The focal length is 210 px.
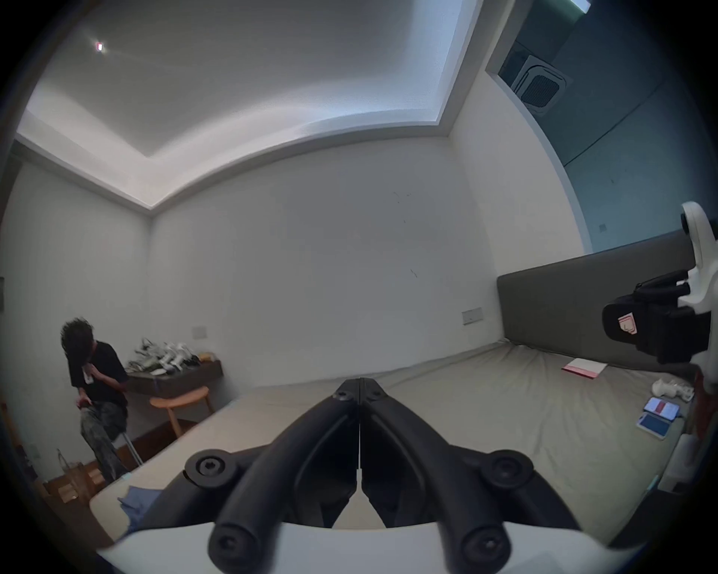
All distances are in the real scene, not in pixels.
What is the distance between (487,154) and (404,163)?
672 millimetres

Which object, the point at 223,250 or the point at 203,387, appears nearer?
the point at 203,387

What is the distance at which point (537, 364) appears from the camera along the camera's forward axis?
814 millimetres

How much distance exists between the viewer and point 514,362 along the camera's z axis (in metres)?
0.961

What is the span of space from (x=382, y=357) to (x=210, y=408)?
129.4 centimetres

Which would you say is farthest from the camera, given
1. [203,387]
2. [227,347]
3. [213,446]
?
[227,347]

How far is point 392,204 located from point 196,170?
1934 millimetres

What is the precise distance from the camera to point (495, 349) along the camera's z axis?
1246 millimetres

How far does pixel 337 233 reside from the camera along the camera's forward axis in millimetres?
1496

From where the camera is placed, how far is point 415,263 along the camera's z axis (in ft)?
4.812

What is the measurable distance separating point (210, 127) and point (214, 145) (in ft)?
0.806

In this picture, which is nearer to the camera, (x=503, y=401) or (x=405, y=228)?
(x=503, y=401)

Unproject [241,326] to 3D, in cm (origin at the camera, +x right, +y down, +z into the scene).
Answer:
(-90.3, 29.2, 145.6)

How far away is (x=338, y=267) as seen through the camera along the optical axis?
1475 millimetres

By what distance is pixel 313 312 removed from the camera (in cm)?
145.3

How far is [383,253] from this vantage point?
1477mm

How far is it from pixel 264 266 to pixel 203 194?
1101 millimetres

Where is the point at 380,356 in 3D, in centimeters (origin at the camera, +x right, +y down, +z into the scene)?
(14.6, 47.7, 142.1)

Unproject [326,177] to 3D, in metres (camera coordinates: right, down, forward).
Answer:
(-0.261, -0.882, 1.536)

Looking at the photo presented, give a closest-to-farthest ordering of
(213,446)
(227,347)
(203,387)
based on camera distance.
(213,446), (203,387), (227,347)

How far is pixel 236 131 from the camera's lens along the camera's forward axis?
1469 mm

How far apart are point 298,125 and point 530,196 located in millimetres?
1878
